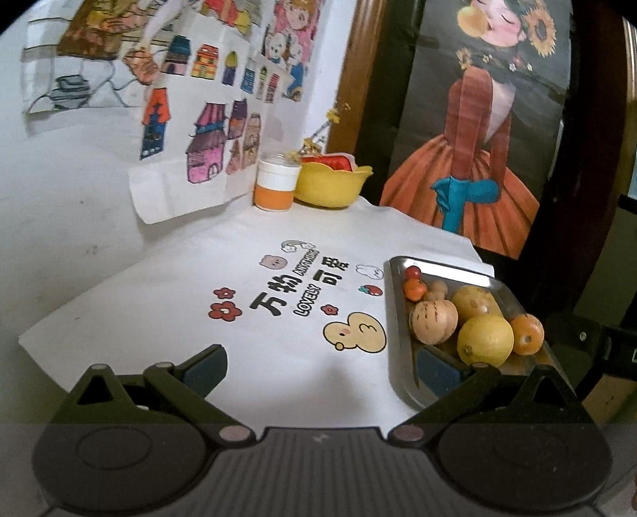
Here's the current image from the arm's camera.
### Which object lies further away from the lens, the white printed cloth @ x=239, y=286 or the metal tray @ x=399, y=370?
white printed cloth

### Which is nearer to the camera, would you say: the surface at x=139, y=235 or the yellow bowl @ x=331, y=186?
surface at x=139, y=235

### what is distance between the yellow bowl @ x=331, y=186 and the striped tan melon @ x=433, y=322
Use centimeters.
42

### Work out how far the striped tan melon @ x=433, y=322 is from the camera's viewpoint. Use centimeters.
25

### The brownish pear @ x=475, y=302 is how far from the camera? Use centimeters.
28

